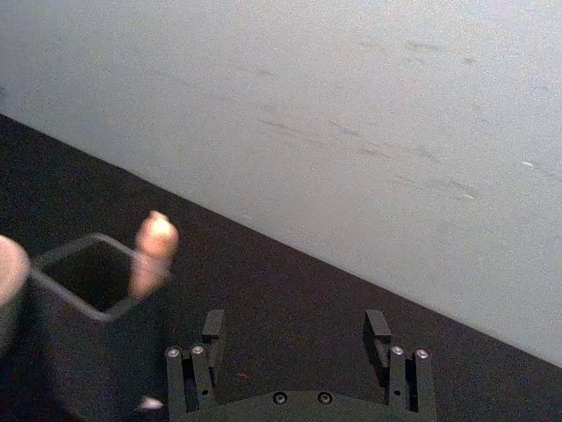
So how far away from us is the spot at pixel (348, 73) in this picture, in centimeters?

Approximately 39.6 centimeters.

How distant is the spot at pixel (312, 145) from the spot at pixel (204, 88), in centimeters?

Straight line: 17.9 centimeters.

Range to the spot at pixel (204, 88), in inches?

That's 19.3 inches.

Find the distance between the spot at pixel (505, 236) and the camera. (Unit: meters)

Somewhere near 0.382 meters.

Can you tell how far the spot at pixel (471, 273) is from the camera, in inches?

Around 16.2 inches.

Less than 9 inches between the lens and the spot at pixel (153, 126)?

No.

